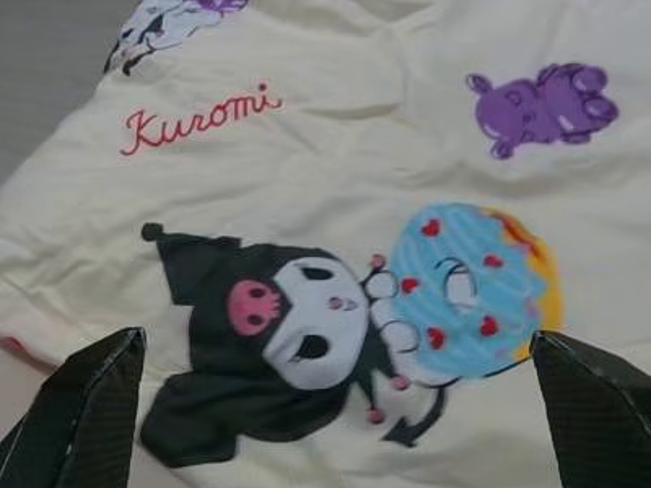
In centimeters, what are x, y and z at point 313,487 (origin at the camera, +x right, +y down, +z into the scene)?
(-0.7, 14.6, 39.4)

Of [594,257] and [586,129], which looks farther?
[586,129]

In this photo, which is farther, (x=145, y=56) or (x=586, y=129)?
(x=145, y=56)

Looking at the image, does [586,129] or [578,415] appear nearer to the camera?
[578,415]

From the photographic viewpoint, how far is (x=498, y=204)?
47.6 cm

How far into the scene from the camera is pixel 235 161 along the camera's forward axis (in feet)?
1.735

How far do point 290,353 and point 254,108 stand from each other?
9.05 inches

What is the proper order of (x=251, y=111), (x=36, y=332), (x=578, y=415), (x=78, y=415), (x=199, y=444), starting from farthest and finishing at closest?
(x=251, y=111) → (x=36, y=332) → (x=199, y=444) → (x=578, y=415) → (x=78, y=415)

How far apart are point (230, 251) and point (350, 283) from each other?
0.301 feet

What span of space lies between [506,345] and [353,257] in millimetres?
116

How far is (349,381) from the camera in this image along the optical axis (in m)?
0.406

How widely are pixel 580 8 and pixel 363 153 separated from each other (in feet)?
0.762

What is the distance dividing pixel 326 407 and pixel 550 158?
24.6 centimetres

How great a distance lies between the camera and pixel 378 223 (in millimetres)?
475

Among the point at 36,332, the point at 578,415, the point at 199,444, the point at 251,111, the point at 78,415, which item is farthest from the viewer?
the point at 251,111

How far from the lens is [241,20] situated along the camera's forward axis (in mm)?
628

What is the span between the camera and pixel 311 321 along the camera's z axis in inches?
16.98

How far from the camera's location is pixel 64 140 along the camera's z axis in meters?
0.589

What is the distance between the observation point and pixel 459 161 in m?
0.503

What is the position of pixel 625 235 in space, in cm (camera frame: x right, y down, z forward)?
(19.7, -0.5, 45.1)

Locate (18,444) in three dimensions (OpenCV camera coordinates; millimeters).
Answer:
(-36, 23, 75)

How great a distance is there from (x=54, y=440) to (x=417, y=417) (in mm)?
332

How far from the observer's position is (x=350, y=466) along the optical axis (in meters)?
0.390
